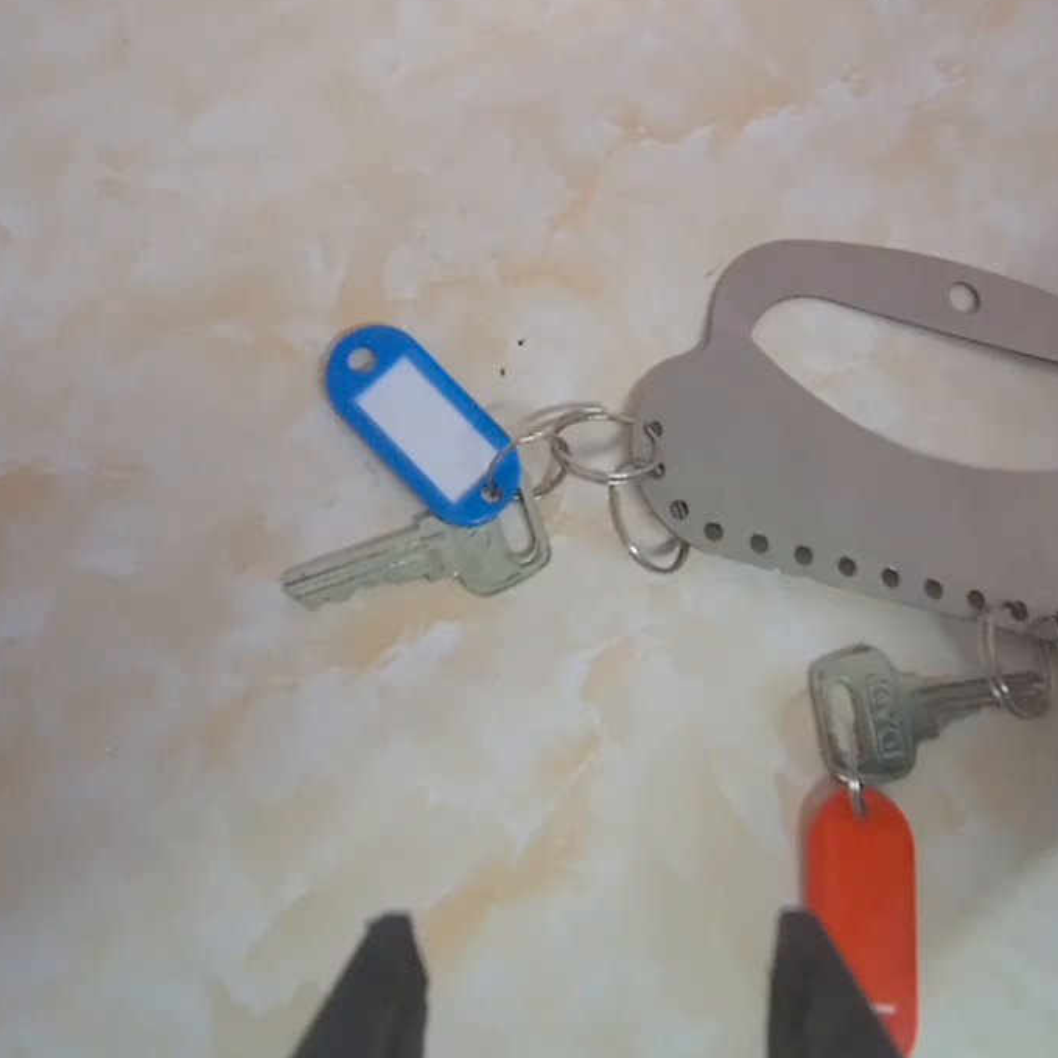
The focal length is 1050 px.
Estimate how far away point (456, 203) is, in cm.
24.3
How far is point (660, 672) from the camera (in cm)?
21.6
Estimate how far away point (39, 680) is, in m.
0.20
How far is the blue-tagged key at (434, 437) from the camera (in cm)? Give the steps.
Physical size ~ 4.9 cm
Opposite edges: (340, 337), (502, 508)
Size in pixels = sqrt((502 - 340)**2 + (508 - 337)**2) = 236 px
Depth = focal length * physical size / size in pixels = 1050 * 4.9 / 236 = 21.8 cm
